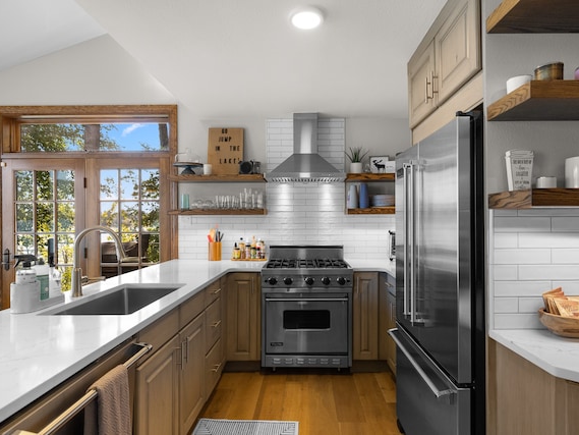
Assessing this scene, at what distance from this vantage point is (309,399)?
9.70 feet

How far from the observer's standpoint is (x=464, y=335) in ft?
5.34

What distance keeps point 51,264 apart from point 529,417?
2.24 m

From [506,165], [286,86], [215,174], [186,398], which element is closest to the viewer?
[506,165]

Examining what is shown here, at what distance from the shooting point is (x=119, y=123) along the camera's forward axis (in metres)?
4.47

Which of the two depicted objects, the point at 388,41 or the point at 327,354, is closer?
the point at 388,41

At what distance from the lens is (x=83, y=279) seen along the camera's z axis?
2276 millimetres

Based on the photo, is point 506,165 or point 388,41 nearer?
point 506,165

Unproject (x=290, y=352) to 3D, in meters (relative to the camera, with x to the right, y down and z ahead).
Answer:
(0.01, 1.22, 3.46)

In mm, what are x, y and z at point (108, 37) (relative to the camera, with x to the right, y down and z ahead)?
(-2028, -2021, 4362)

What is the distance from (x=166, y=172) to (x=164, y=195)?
0.25 metres

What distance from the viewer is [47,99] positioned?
4363mm

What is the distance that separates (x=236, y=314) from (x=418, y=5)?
2.80 metres

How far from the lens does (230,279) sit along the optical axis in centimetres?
358

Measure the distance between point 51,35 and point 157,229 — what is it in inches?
88.5

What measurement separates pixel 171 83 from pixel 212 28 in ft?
3.49

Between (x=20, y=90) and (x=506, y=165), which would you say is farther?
(x=20, y=90)

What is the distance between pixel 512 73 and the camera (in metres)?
1.57

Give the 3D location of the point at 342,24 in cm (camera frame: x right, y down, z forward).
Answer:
(31, -114, 225)

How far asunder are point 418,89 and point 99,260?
3782mm

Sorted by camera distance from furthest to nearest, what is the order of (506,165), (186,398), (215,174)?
1. (215,174)
2. (186,398)
3. (506,165)

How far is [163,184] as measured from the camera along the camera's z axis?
436 cm

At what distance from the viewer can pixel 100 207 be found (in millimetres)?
4378
